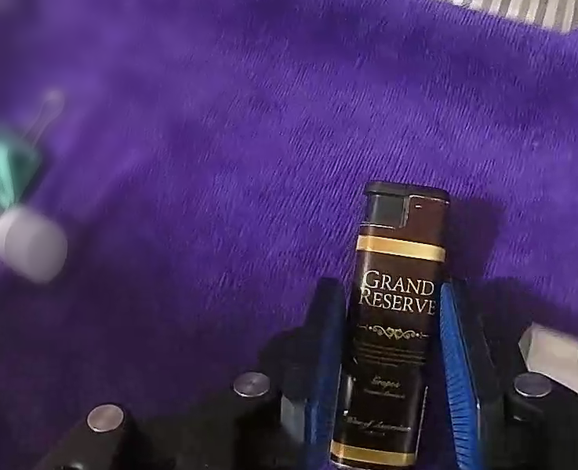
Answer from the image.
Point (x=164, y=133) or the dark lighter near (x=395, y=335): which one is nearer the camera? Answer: the dark lighter near (x=395, y=335)
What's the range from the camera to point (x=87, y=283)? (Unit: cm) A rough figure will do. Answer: 17 centimetres
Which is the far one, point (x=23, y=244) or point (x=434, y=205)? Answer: point (x=23, y=244)
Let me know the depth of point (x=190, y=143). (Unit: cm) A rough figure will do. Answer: 17 centimetres
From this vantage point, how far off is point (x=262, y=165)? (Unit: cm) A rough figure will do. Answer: 16 centimetres
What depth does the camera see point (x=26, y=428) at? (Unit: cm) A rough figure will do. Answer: 15 centimetres
